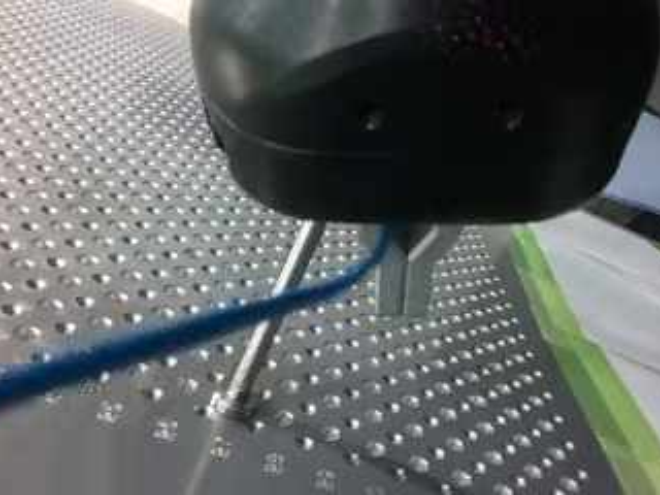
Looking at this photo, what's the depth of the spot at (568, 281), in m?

0.547 meters

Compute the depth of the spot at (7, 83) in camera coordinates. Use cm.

42.5 centimeters

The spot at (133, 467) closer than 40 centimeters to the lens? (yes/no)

yes

